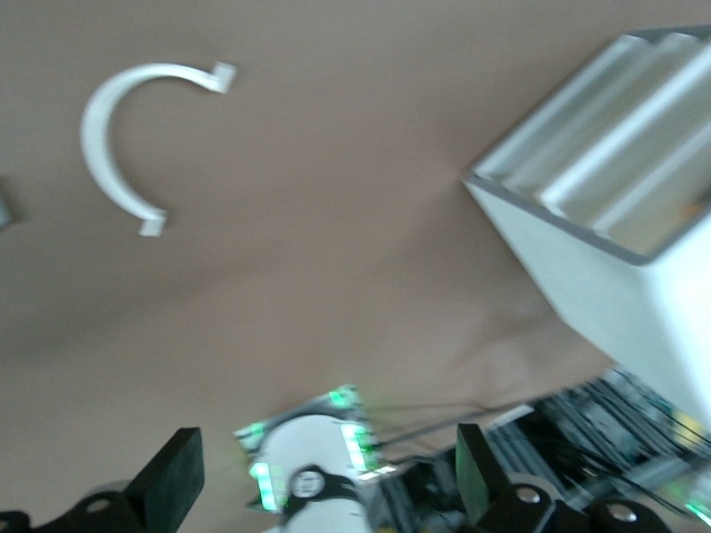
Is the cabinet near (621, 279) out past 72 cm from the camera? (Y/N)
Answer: N
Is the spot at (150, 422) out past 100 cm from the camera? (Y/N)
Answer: N
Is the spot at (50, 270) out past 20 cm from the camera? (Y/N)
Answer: Y
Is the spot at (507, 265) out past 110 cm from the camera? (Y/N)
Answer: N
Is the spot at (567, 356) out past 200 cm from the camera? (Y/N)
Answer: N
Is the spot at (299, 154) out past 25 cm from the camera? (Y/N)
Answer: Y
